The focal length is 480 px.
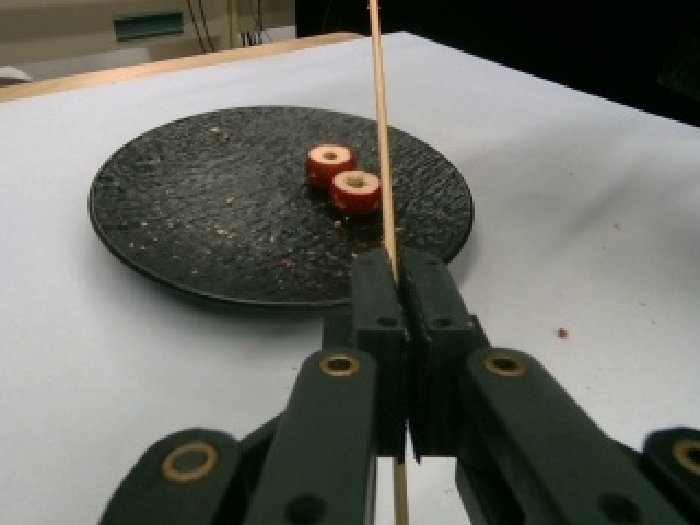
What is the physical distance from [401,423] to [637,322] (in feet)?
0.683

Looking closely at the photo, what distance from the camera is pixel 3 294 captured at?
21.3 centimetres

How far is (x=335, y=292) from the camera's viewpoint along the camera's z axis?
20.8 centimetres

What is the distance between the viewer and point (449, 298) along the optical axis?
8.6cm

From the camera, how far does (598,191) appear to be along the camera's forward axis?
0.343 metres

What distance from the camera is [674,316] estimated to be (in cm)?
24.4

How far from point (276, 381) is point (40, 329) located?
104mm

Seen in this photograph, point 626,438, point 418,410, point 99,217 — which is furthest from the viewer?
point 99,217

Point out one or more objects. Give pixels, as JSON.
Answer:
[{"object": "thin wooden skewer", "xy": [381, 143]}]

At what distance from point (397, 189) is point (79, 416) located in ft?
0.669

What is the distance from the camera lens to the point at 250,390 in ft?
0.613

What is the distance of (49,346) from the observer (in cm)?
19.3

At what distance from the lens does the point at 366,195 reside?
26.2cm

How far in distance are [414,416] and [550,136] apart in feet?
1.290

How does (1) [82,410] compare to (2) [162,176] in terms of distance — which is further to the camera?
(2) [162,176]

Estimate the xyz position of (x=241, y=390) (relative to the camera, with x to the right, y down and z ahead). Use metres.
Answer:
(-0.043, 0.050, 0.186)

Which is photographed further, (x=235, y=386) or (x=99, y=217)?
(x=99, y=217)

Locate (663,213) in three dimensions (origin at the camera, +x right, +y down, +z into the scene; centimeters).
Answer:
(21.6, -3.4, 32.6)
